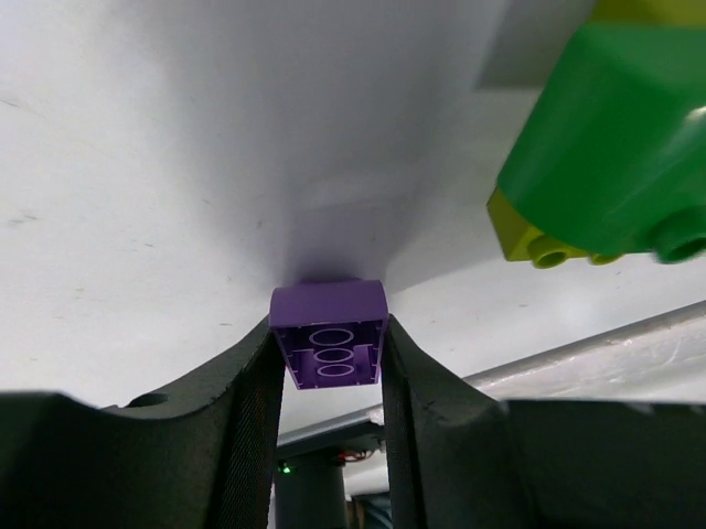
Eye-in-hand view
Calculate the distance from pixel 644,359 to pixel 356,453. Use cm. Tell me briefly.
Between pixel 644,359 and pixel 356,453, the distance is 25.5cm.

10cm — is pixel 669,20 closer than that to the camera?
Yes

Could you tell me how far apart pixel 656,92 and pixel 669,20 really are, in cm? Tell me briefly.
The estimated distance from pixel 669,20 to pixel 656,92 is 1.8cm.

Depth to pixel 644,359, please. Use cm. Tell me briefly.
The photo places pixel 644,359 at a depth of 26.9cm.

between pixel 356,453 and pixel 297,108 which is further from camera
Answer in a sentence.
Between pixel 356,453 and pixel 297,108, the more distant from the lens is pixel 356,453.

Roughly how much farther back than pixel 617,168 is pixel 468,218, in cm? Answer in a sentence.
Relative to the camera, pixel 468,218 is deeper than pixel 617,168 by 6.3cm.

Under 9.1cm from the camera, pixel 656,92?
Yes

